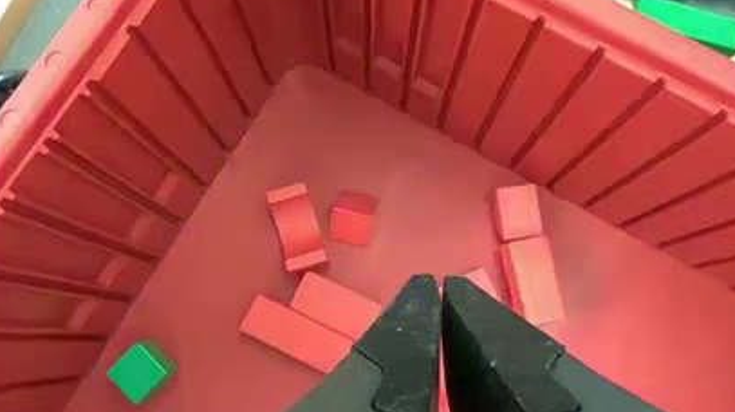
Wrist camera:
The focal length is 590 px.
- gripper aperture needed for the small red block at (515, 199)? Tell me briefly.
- Measured across, the small red block at (515, 199) comes to 1.3in.
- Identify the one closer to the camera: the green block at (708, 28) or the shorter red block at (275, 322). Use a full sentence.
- From the camera's viewpoint, the closer of the green block at (708, 28) and the shorter red block at (275, 322) is the shorter red block.
